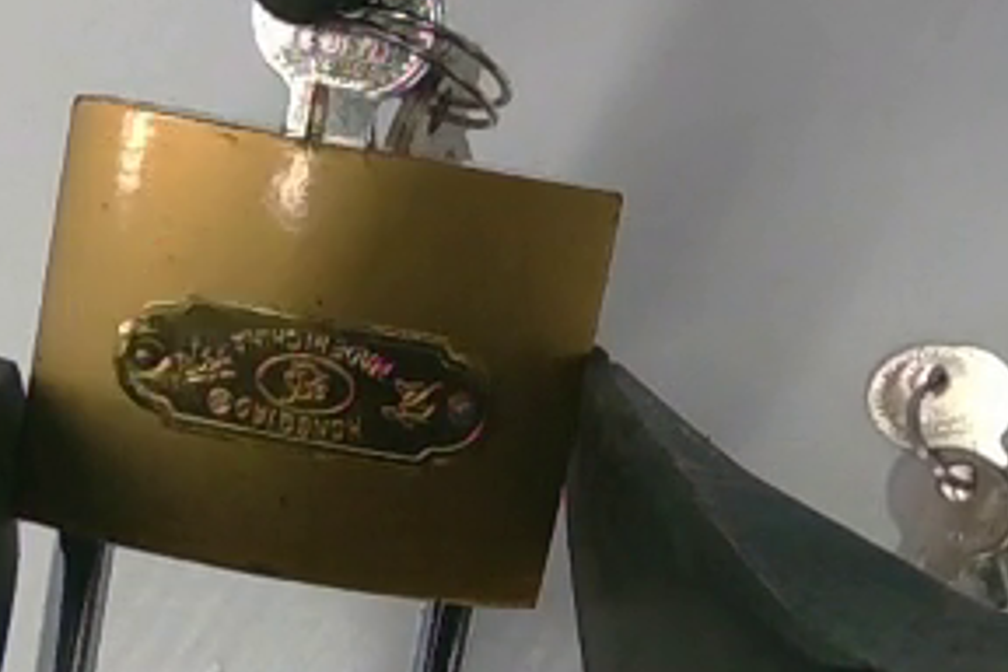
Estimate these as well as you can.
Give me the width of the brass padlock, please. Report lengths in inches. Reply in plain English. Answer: To grasp the brass padlock, the gripper must open about 2.1 inches.
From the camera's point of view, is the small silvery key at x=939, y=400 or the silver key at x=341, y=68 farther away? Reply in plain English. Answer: Comparing how far the silver key at x=341, y=68 and the small silvery key at x=939, y=400 are from the camera, the farther is the small silvery key.
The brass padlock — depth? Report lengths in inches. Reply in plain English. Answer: From where the picture was taken, the brass padlock is about 5.3 inches away.
